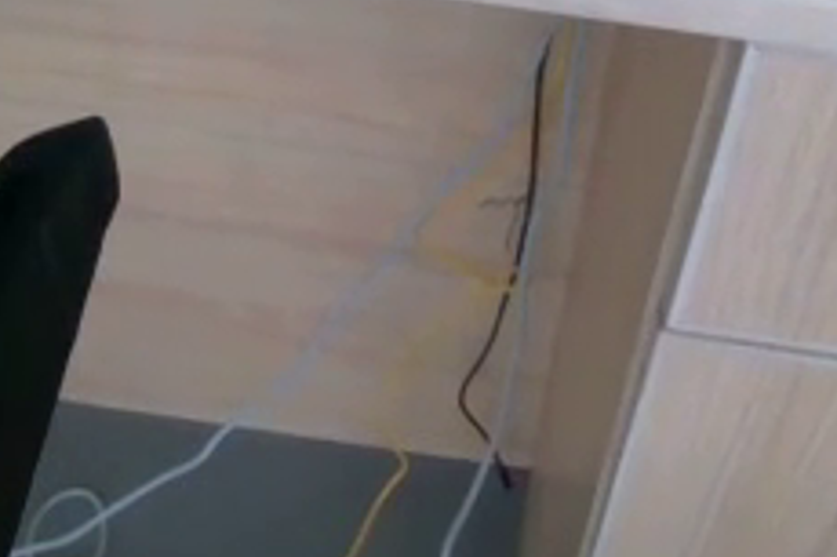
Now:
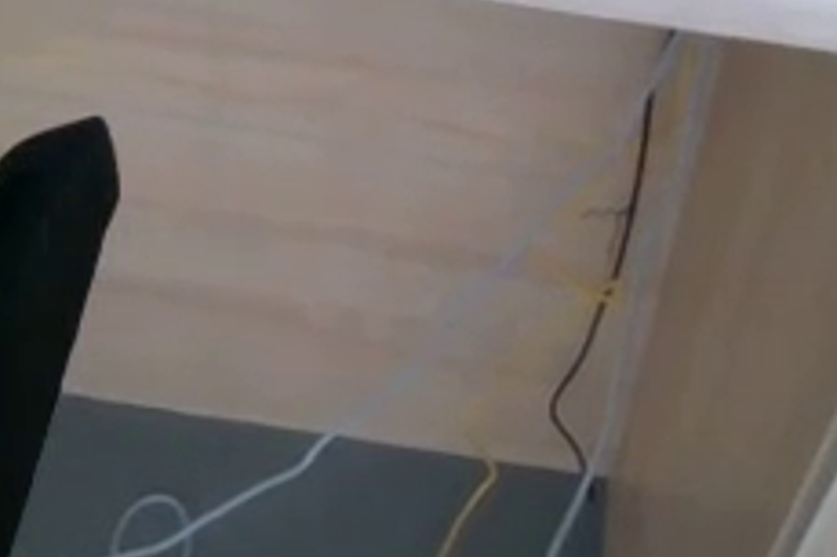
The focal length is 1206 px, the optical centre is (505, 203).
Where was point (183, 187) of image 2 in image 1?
hidden
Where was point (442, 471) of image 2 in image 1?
[351, 462]
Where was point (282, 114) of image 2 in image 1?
[179, 105]
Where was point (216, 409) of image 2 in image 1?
[137, 403]
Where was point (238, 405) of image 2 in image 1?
[158, 400]
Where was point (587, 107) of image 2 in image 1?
[479, 97]
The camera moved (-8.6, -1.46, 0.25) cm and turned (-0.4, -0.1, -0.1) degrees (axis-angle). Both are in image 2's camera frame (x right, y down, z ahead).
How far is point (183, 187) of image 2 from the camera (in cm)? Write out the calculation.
Match in image 1: hidden, so can't triangulate
Depth ≈ 107.9 cm
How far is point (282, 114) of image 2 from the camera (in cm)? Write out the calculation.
Match in image 1: (179, 105)
Lens distortion: small
Corrected for the turn = (179, 105) rotated by (0.4, 0.1, 0.1) degrees = (181, 96)
Parallax in x = 181 − 282 = -101 px
Pixels from centre = 181 − 505 = -324 px
Depth = (focal length × move right − pixels from centre × move ahead) / parallax = (1206 × (-8.6) − (-324) × 0.25) / (-101) = (-10371.6 − (-81)) / (-101) = -10290.6 / (-101) = 101.9 cm
